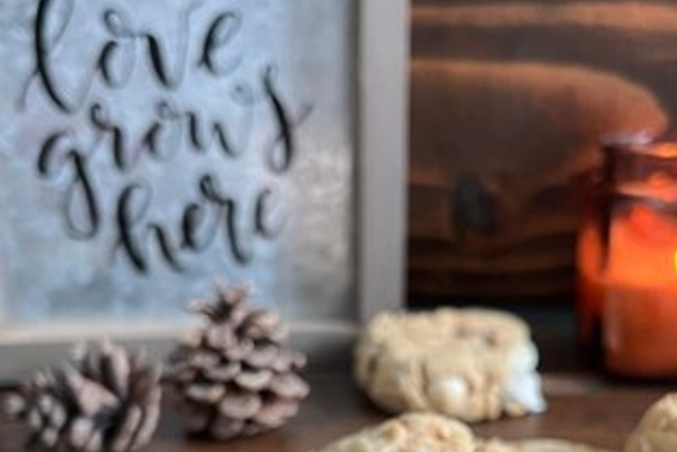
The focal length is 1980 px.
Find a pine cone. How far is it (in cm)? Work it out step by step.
Location: (237, 370)
Edge pixels: (228, 287), (244, 433)
Size in pixels = sqrt((244 - 228)**2 + (433 - 287)**2) = 147 px
Physical size ~ 4.4 cm
Distance = focal length * physical size / size in pixels = 1980 * 4.4 / 147 = 59.3 cm
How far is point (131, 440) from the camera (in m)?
0.582
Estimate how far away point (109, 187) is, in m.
0.636
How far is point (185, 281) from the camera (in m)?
0.658
